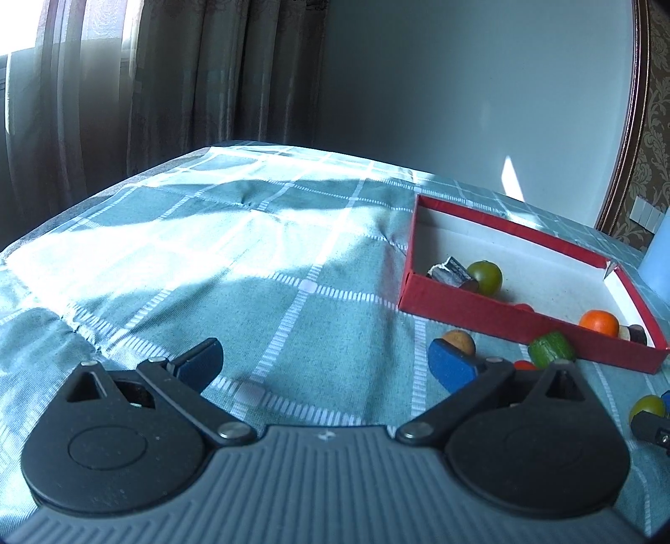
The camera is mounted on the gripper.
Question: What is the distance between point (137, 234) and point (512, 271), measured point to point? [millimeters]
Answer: 386

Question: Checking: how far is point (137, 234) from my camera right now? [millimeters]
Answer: 261

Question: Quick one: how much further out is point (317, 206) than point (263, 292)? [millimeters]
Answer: 142

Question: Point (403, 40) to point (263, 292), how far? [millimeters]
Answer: 1176

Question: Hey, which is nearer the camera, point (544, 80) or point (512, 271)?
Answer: point (512, 271)

